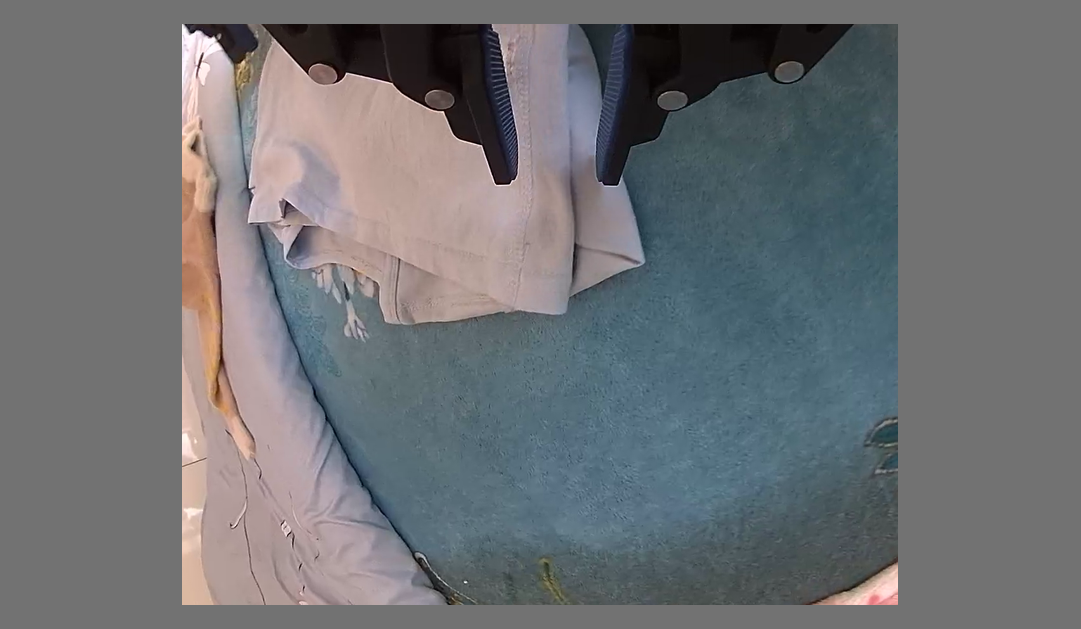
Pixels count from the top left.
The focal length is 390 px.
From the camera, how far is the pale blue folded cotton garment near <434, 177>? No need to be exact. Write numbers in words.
sixteen centimetres

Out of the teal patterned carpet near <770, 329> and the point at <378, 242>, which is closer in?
the teal patterned carpet near <770, 329>

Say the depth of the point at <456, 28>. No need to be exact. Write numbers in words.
six centimetres

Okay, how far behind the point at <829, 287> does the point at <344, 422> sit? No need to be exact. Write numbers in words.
twenty centimetres

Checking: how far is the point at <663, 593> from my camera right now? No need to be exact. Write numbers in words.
eighteen centimetres

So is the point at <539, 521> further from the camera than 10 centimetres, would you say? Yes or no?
yes

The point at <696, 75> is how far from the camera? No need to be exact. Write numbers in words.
six centimetres

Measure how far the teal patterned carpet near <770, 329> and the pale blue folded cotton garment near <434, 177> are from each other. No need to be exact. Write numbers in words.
fifteen centimetres

